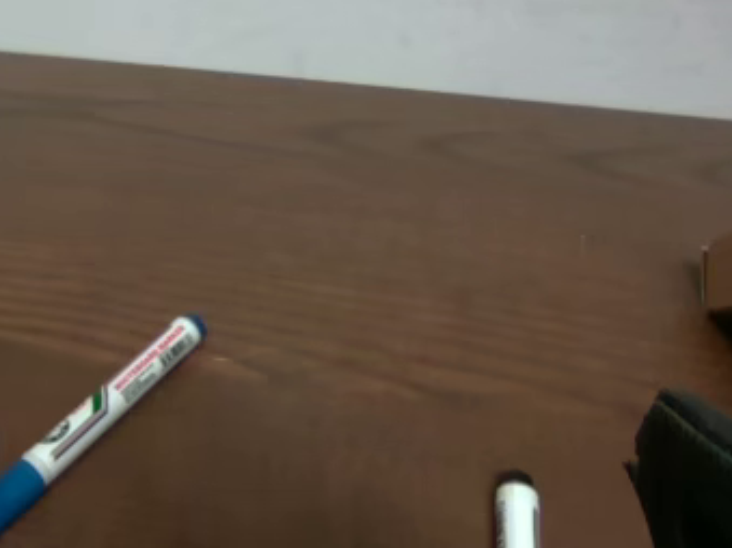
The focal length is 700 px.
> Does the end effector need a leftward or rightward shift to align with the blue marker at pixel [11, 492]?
Horizontally, the blue marker at pixel [11, 492] is offset from the gripper to the left.
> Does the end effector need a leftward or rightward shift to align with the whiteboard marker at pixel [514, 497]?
Horizontally, the whiteboard marker at pixel [514, 497] is offset from the gripper to the right.
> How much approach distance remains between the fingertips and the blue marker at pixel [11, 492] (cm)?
The along-axis distance from the fingertips to the blue marker at pixel [11, 492] works out to 10.7 cm.
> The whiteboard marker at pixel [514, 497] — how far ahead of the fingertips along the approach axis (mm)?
Along the gripper's pointing direction, the whiteboard marker at pixel [514, 497] lies ahead of the fingertips by 110 mm.
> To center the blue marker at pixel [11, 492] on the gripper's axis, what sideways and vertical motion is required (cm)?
Aligning the claw with the blue marker at pixel [11, 492] in the end effector's frame takes 10.8 cm to the left and 14.4 cm down.
